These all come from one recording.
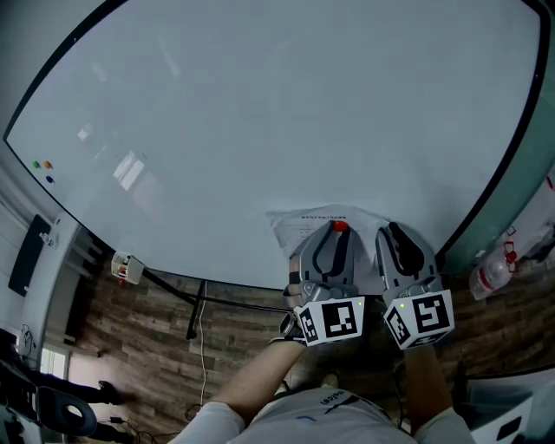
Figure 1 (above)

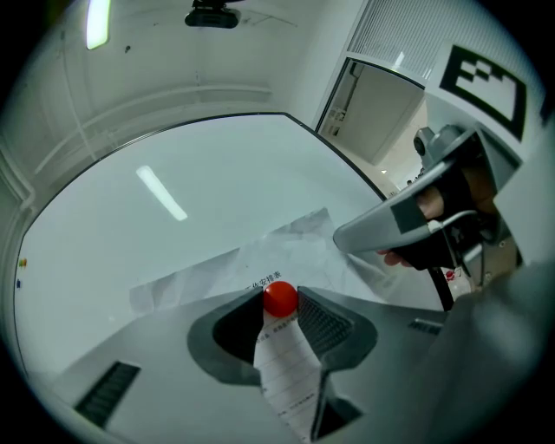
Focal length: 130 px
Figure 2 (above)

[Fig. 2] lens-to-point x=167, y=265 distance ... 97 mm
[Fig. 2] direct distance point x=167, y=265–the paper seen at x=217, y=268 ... 49 mm
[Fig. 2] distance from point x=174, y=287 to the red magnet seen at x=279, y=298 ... 92 mm
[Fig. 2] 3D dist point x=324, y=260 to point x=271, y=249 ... 58 mm
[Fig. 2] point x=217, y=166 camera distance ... 170 mm
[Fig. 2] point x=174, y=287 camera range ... 89 mm
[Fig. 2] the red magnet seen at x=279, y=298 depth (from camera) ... 96 mm
